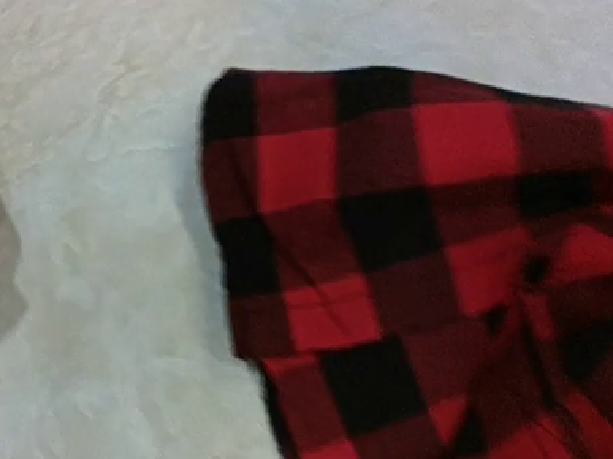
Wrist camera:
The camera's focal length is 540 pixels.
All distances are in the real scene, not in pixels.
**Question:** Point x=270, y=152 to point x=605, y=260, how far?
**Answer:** 16.3 cm

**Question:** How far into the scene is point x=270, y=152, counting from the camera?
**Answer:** 25.4 cm

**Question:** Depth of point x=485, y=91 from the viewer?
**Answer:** 23.2 cm

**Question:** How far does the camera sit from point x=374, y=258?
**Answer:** 24.7 cm

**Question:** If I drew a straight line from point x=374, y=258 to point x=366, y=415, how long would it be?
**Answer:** 7.1 cm

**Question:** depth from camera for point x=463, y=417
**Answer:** 22.1 cm

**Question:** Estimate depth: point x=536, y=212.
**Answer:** 23.8 cm

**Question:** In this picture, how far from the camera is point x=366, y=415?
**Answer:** 22.9 cm

